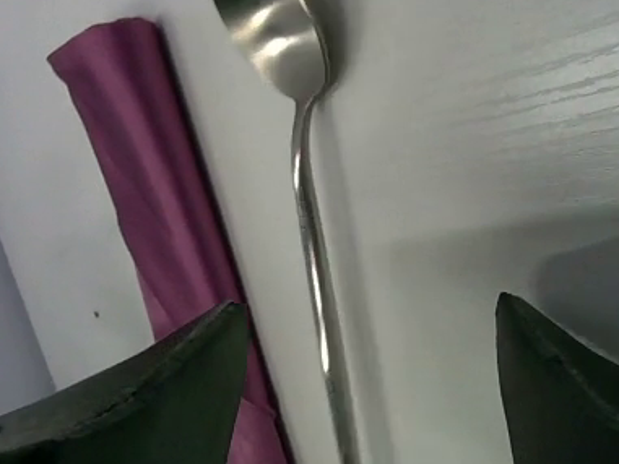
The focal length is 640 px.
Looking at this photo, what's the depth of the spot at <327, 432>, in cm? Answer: About 26.2 centimetres.
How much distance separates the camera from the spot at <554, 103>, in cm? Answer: About 12.7 centimetres.
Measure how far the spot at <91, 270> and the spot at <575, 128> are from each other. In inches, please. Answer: About 17.6 inches.
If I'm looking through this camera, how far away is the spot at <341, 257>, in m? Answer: About 0.214 metres.
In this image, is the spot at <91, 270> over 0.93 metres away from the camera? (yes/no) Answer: No.
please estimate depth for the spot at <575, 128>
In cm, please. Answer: About 12.5 centimetres.
